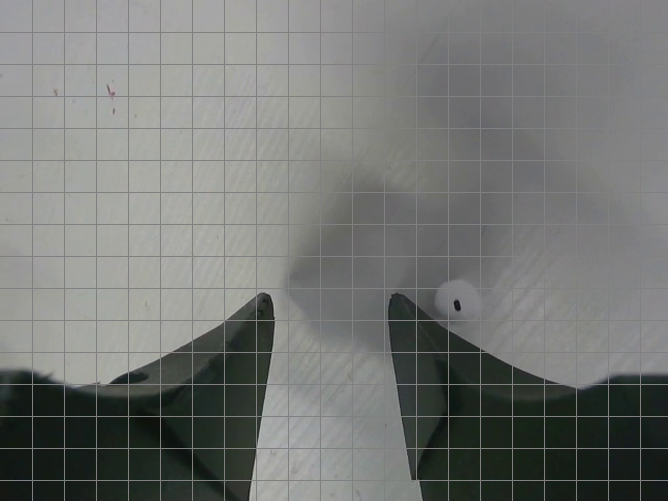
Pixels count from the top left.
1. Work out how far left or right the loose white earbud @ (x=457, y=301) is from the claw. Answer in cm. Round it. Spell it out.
five centimetres right
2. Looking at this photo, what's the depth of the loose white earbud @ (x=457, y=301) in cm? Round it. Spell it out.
fifteen centimetres
